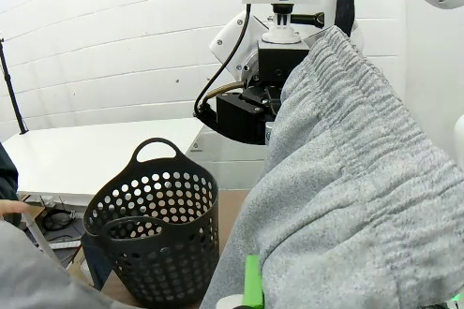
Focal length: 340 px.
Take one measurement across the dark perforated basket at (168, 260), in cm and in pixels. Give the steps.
True size ~ 24.3 cm
Edges: (120, 278), (210, 175)
Apparent size = sqrt((210 - 120)**2 + (278 - 175)**2) = 137 px
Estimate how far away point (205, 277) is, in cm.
59.2
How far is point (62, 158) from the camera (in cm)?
121.5
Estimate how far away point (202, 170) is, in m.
0.620
